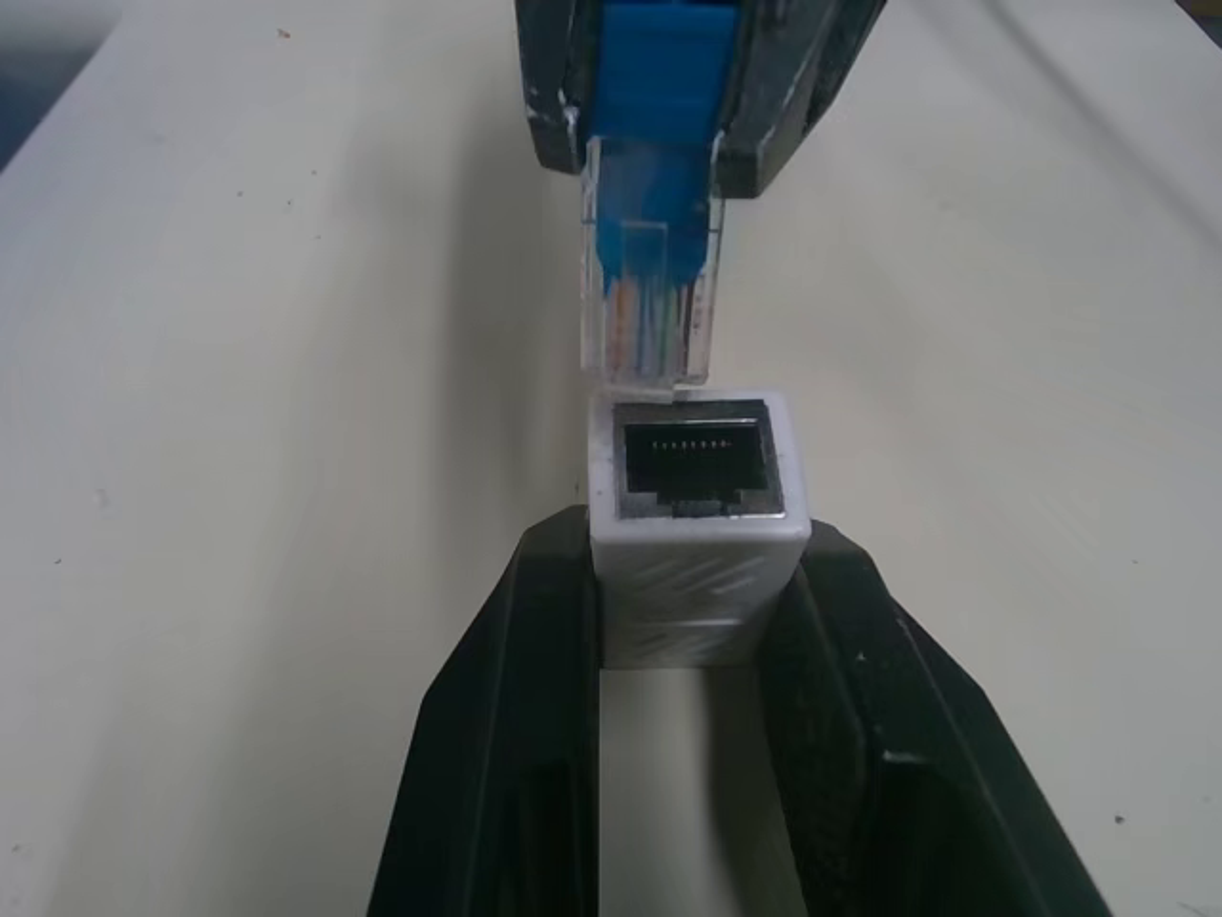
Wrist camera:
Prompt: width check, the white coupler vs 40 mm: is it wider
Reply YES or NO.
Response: NO

